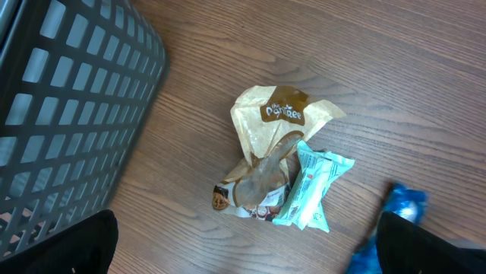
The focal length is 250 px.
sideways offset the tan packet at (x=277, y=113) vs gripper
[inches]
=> right by 1.7
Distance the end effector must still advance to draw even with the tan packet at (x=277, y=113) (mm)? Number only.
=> 223
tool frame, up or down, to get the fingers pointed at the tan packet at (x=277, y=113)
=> down
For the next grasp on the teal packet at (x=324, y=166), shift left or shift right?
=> right
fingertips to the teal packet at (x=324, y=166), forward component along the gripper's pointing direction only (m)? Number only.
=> 0.212
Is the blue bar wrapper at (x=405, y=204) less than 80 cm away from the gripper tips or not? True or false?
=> true
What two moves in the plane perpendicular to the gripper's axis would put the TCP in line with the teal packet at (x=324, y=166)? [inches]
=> right by 4.3, then down by 4.3
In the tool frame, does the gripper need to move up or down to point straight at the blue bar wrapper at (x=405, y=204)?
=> down
